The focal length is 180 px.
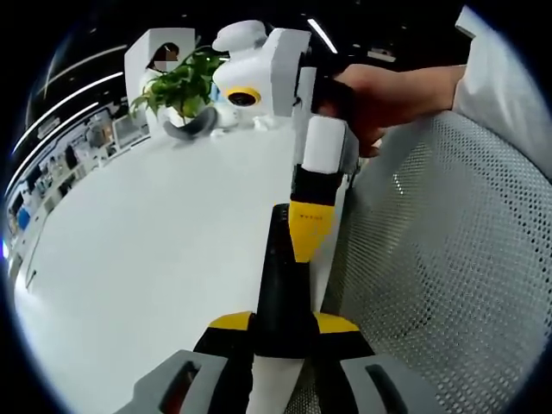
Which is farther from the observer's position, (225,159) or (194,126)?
(194,126)

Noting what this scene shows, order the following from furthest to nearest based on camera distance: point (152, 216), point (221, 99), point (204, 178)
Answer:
1. point (221, 99)
2. point (204, 178)
3. point (152, 216)

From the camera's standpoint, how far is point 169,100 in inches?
15.25

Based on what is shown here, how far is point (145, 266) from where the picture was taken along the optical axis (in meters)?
0.148

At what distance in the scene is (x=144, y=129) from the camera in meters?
1.805

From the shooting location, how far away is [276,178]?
0.265 meters

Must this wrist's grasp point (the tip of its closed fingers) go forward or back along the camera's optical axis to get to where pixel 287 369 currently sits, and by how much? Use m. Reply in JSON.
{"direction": "back", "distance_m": 0.032}

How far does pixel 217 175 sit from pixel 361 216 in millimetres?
227

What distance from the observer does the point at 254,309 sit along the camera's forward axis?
0.126 m

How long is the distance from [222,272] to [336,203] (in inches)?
6.08

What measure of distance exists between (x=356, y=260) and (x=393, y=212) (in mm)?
56

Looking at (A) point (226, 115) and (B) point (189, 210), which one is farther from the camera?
(A) point (226, 115)

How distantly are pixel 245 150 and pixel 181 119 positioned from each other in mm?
344

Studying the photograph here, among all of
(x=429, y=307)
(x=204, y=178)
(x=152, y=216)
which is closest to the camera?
(x=429, y=307)

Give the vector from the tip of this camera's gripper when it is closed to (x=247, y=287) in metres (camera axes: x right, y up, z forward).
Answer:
(-0.029, -0.003, 0.016)

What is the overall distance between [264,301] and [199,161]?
32.1 centimetres

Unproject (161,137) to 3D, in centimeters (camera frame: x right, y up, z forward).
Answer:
(-53.4, 36.4, 58.7)

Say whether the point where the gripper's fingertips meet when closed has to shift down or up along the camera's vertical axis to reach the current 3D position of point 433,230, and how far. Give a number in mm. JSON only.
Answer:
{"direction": "up", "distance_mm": 45}

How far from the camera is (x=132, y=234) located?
0.183 meters

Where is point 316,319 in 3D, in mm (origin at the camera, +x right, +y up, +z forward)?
(17, -55, 91)

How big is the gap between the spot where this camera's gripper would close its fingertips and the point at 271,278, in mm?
15

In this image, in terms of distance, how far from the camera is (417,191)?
0.393 ft

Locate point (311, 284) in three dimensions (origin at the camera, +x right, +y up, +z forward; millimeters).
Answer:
(21, -51, 143)

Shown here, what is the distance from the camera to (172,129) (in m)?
0.382

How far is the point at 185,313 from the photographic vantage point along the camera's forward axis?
4.66 inches

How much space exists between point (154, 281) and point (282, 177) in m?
0.218

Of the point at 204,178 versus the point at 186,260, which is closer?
the point at 186,260
